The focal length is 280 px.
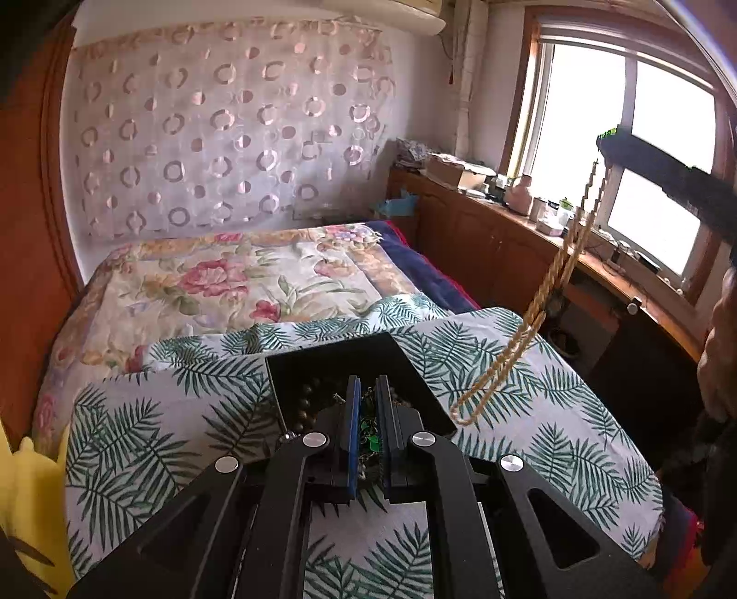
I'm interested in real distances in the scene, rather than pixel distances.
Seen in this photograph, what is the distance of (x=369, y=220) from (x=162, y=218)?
1544 millimetres

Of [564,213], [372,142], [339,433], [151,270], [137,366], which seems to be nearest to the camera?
[339,433]

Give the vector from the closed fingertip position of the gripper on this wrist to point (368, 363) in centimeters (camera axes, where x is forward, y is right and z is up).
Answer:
(15.9, 0.1, -1.7)

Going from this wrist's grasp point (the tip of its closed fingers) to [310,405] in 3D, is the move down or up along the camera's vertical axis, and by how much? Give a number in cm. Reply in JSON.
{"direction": "down", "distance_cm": 5.3}

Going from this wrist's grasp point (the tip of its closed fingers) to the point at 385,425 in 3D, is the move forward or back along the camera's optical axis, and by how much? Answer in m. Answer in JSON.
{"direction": "back", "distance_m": 0.045}

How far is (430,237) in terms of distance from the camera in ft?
5.974

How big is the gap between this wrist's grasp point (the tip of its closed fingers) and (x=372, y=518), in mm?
146

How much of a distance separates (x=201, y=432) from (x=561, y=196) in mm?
1803

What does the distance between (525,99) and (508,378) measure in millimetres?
1991

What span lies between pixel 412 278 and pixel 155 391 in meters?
0.973

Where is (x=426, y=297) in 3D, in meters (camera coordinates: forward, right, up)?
(0.980, 0.206, 0.055)

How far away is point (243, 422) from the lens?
0.790 feet

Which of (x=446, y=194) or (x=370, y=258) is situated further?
(x=446, y=194)

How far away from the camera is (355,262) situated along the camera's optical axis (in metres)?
1.124

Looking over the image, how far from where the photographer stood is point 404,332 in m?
0.380

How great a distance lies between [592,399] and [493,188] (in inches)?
65.67

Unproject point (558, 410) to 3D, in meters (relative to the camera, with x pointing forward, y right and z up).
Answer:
(0.297, 0.251, -0.128)

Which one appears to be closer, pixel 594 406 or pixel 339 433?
pixel 339 433

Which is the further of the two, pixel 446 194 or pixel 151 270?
pixel 446 194

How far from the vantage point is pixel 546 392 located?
0.322 metres

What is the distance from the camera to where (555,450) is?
0.818ft

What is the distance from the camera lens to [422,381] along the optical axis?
0.245 m

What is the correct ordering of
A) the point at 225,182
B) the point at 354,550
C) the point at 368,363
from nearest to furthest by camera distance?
the point at 354,550, the point at 368,363, the point at 225,182

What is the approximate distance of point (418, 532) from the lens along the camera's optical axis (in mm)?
181

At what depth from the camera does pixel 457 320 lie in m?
0.417

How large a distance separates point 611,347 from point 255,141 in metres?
2.056

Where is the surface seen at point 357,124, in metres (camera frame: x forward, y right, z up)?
(1.675, -0.076, 1.328)
